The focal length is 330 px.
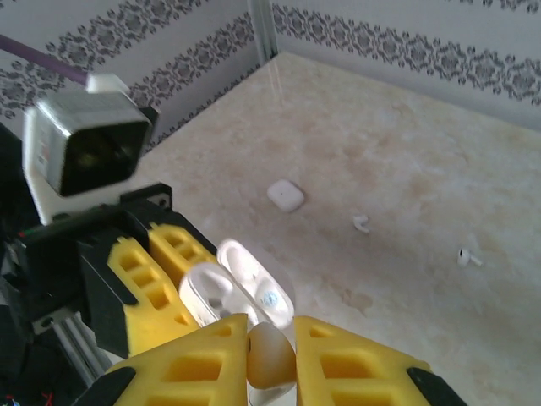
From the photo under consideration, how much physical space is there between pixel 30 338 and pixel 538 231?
568 mm

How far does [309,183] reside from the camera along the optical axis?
1.883ft

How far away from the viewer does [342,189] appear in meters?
0.553

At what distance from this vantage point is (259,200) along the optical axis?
1.873 feet

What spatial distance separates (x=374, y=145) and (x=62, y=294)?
0.542m

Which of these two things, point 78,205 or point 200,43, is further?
point 200,43

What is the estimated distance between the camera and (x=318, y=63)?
78.8 centimetres

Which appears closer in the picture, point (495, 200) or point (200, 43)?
point (495, 200)

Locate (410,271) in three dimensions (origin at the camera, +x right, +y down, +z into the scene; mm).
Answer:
(190, 89, 450)

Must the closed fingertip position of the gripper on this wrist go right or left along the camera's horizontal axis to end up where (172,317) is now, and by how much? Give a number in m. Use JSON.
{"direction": "left", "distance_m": 0.044}

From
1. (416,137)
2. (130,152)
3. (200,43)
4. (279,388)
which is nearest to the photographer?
(279,388)

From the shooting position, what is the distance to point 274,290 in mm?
149

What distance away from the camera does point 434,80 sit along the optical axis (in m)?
0.636

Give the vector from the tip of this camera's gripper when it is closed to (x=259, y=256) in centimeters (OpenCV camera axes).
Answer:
(-0.6, -1.2, 6.1)

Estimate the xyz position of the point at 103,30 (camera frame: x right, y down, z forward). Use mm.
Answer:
(-302, -317, 594)

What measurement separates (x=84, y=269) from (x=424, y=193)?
49.4cm

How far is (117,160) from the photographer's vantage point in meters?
0.162

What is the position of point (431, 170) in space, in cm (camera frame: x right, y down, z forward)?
(26.4, -5.9, 54.4)

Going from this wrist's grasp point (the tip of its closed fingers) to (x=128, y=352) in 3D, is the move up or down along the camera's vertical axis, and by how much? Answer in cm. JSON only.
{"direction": "down", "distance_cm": 3.3}

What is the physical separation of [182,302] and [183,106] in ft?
2.363

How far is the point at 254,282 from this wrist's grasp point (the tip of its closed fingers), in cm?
6.4

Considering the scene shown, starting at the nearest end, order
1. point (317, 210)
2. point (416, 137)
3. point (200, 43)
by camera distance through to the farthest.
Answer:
point (317, 210), point (416, 137), point (200, 43)

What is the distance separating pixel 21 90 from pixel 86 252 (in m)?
0.554

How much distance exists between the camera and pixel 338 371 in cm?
7.1

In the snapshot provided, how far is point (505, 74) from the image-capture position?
0.544 m

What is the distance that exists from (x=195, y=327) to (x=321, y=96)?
64.9 cm
